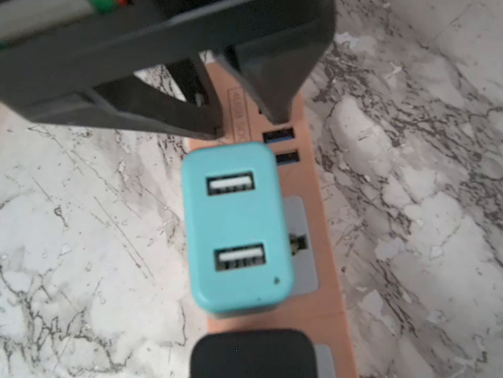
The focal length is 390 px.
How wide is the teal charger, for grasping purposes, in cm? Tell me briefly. Measured across, the teal charger comes to 2.5 cm.
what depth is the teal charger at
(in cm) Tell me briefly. From where the picture was taken, the teal charger is about 9.7 cm away.
